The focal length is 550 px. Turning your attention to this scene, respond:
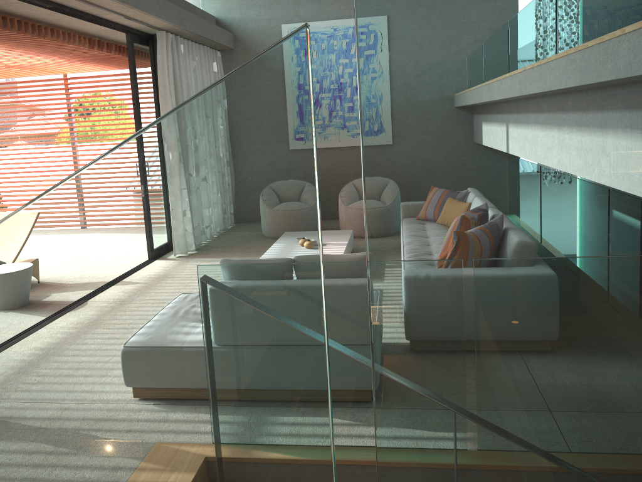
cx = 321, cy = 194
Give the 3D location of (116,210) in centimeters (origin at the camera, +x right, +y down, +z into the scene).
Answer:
(-21, 2, 57)

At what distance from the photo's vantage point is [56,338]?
603 mm

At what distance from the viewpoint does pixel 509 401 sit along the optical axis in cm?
54

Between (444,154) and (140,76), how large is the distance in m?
7.31

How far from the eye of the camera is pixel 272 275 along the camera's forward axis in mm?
559

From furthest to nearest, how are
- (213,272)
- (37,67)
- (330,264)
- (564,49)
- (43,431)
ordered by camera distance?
(37,67) > (330,264) > (43,431) > (213,272) > (564,49)

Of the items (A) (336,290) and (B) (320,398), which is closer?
(B) (320,398)

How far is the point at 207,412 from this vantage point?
0.59m

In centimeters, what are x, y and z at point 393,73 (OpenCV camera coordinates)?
(7, -11, 52)

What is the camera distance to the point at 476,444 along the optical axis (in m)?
0.55

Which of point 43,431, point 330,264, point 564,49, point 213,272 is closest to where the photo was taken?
point 564,49

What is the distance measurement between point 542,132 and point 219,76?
9105mm

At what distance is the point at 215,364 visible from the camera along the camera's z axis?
0.58 m

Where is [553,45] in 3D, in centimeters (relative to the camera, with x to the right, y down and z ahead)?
(21, -13, 49)

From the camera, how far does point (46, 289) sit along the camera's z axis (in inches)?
23.5

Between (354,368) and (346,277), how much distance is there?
475 millimetres

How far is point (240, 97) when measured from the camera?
0.54 m

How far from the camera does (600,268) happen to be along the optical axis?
1.69 feet

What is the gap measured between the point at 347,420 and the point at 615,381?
8.28 ft

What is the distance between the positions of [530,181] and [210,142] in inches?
12.1

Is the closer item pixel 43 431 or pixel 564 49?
pixel 564 49

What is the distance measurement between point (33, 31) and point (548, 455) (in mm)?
6736

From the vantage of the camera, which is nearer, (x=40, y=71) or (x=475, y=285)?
(x=475, y=285)
